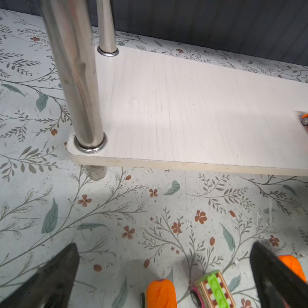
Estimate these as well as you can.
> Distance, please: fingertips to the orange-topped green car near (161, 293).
About 78 millimeters from the orange-topped green car near (161, 293).
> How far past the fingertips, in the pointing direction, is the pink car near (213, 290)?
Approx. 27 millimeters.
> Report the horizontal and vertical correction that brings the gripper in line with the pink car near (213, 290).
46 millimeters right and 87 millimeters down in the end effector's frame.
